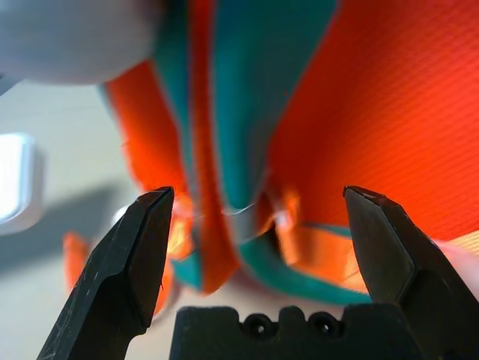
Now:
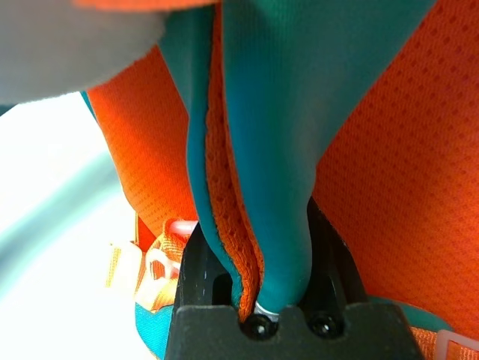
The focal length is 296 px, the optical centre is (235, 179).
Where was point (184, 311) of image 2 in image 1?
on the gripper
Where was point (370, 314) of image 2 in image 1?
on the gripper
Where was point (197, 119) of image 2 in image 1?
moved
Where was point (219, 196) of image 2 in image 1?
moved
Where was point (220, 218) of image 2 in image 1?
moved
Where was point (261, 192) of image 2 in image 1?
out of view
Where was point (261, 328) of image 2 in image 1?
on the gripper
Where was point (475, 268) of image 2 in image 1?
out of view
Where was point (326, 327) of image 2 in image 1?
on the gripper
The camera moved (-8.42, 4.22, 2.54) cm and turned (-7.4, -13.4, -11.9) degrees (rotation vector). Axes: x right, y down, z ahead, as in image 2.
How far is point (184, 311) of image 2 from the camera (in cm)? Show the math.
Same point in image 1: it moves with the camera, so can't triangulate
Depth: about 6.3 cm
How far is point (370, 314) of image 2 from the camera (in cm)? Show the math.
Same point in image 1: it moves with the camera, so can't triangulate
Depth: about 6.2 cm
